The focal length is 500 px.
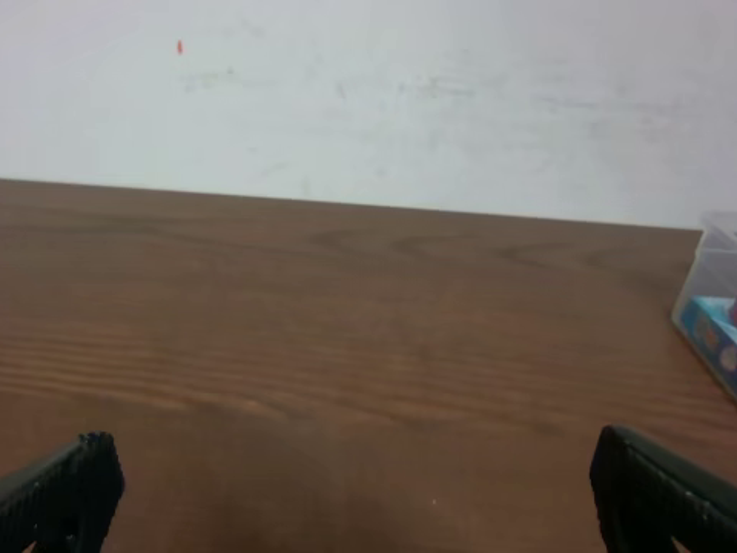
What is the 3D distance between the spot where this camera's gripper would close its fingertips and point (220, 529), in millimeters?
199

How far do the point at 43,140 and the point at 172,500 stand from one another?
0.519 m

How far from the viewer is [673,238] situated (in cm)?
61.1

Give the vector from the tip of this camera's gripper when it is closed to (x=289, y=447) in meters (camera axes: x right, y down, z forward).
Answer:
(-0.043, 0.071, 0.207)

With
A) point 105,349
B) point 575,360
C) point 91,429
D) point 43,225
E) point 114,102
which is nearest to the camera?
point 91,429

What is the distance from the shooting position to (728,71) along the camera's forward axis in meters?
0.540

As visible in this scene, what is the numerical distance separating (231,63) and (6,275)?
1.019 feet

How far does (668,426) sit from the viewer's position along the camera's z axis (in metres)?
0.347

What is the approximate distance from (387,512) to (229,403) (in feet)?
0.412

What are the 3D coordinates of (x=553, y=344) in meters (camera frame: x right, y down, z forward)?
(0.151, 0.056, 0.416)

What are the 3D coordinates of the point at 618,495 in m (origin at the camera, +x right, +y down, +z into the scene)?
(0.044, 0.038, 0.089)

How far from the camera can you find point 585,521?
10.97 inches

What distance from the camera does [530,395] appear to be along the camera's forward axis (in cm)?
36.1

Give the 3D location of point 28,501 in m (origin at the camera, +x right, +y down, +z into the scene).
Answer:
(-0.048, 0.032, 0.068)

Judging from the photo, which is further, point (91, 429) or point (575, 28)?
point (575, 28)

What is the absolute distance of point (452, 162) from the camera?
1.949ft

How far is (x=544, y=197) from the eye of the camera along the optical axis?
0.616m

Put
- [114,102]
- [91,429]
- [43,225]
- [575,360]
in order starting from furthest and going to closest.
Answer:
[114,102]
[43,225]
[575,360]
[91,429]

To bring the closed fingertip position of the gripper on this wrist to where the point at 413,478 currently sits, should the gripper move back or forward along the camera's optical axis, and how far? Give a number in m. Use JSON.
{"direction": "forward", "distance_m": 0.197}

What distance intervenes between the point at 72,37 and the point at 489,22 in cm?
44.7

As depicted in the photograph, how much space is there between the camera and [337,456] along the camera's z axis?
0.984ft

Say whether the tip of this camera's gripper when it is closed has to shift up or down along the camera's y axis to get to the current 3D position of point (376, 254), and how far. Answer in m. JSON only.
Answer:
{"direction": "up", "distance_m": 0.057}

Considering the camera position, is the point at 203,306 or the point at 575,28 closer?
the point at 203,306

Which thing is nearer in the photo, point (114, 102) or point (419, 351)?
point (419, 351)

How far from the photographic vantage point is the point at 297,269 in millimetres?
482

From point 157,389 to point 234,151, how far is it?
13.53 inches

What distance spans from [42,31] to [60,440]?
468mm
